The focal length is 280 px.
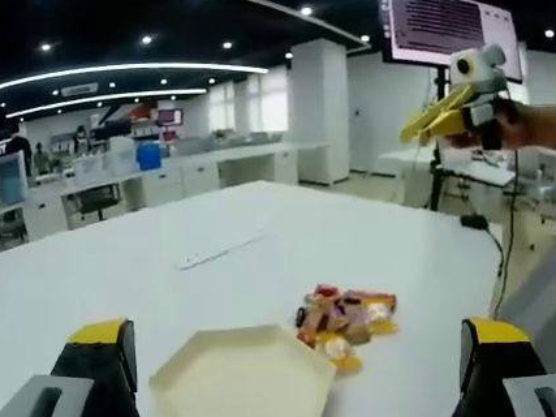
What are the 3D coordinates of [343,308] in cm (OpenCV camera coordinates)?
(10.3, 15.9, 41.1)

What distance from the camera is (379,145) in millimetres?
4772

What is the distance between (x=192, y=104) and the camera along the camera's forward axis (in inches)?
248.68

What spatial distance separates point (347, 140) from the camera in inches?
186.22

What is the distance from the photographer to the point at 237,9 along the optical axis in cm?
316.3

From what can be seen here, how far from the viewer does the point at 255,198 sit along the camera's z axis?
1.154 m

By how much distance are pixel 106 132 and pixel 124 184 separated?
3464 millimetres

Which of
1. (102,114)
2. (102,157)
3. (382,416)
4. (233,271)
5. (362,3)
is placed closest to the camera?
(382,416)

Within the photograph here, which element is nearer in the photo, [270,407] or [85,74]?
[270,407]

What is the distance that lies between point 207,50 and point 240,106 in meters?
1.826

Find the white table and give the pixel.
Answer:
(54, 301)

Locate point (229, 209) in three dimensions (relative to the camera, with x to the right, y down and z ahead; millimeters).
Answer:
(-182, 2, 1029)

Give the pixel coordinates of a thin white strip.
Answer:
[222,249]

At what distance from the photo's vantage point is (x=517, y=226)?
7.516 ft

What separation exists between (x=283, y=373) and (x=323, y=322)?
10.6cm

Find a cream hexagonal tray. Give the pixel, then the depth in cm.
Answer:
(244, 388), 28.1 cm

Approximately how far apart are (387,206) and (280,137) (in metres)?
4.330

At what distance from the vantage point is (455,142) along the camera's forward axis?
0.324 meters

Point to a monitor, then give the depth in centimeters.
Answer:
[449,28], 71.8 centimeters

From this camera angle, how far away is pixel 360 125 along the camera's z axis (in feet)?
16.341

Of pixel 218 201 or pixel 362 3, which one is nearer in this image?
pixel 218 201
